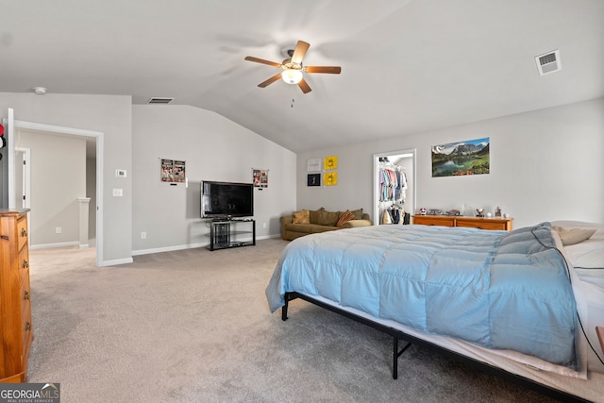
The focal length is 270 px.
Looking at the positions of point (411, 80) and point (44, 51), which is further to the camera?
point (411, 80)

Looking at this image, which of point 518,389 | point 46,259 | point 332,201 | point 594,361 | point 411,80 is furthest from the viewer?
point 332,201

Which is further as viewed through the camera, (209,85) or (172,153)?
(172,153)

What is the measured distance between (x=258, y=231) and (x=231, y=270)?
2.88 meters

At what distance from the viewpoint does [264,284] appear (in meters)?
3.23

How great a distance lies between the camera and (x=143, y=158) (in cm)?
503

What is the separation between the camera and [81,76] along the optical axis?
330cm

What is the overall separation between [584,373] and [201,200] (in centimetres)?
539

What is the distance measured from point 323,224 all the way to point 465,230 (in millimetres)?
3871

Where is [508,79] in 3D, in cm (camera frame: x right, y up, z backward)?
(258, 152, -334)

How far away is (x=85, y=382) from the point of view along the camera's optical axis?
4.98ft

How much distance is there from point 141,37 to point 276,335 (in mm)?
3014

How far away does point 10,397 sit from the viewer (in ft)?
4.44

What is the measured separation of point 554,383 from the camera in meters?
1.12

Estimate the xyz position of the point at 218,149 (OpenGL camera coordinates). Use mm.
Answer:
(-1869, 1161, -5980)

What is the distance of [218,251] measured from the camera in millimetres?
5191

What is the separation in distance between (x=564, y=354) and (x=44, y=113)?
5663 millimetres

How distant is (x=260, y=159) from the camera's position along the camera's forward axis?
265 inches

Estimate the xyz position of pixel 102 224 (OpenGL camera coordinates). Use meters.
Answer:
(-3.07, -0.35, -4.11)

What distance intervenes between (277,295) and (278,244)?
377 cm

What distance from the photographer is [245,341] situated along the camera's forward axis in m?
1.97

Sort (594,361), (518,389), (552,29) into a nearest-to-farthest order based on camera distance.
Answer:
1. (594,361)
2. (518,389)
3. (552,29)

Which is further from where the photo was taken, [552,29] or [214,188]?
[214,188]
